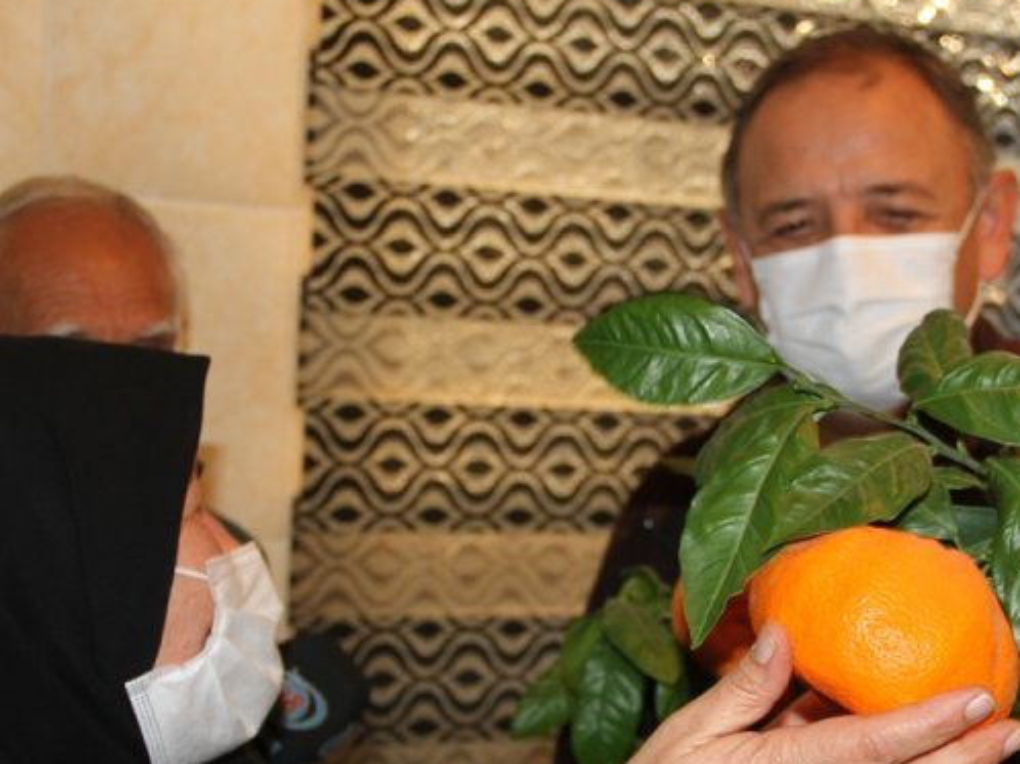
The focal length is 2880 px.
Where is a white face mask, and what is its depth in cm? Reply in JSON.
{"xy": [216, 672], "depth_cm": 127.3}
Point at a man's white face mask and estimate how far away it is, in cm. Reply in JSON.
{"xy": [857, 306], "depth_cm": 171.4}
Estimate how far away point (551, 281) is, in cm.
230.6
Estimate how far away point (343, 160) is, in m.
2.19
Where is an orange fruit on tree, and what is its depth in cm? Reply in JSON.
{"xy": [887, 619], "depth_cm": 100.5}
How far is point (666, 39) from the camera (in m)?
2.32
